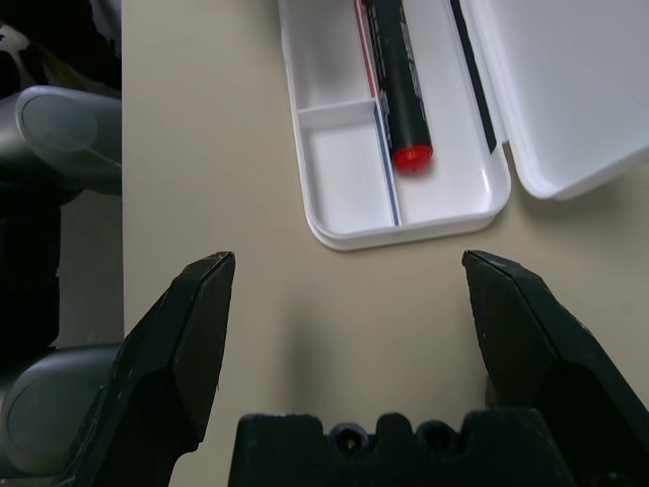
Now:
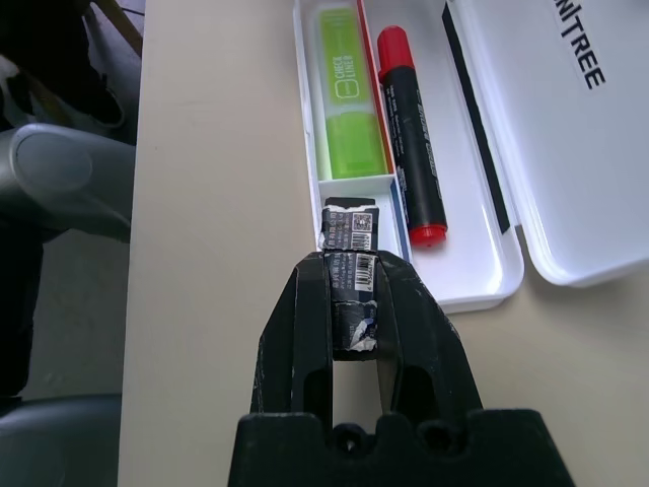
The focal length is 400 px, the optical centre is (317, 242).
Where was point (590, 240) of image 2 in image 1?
[576, 147]
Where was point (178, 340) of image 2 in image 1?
hidden
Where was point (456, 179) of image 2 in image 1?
[443, 99]
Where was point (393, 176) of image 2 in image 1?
[375, 100]
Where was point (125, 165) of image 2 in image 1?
hidden
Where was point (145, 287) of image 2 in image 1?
[141, 229]
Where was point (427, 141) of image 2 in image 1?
[410, 61]
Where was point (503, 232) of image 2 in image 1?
[491, 151]
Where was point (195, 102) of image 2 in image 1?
[177, 44]
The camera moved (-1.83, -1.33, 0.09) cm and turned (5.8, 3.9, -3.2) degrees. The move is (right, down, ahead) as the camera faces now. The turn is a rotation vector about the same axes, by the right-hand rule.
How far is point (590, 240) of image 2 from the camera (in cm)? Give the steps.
In image 1: (576, 147)
Lens distortion: small
With the camera's turn undone = (576, 147) rotated by (-5.8, -3.9, 3.2) degrees = (539, 205)
Parallax in x = 539 - 590 = -51 px
Pixels from centre = 539 - 317 = 222 px
Depth = (focal length * move right - pixels from centre * move ahead) / parallax = (400 * (-1.83) - 222 * 0.09) / (-51) = (-732 - 19.98) / (-51) = -751.98 / (-51) = 14.7 cm
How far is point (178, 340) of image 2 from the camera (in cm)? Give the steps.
In image 1: hidden, so can't triangulate
Estimated depth ~ 17.7 cm
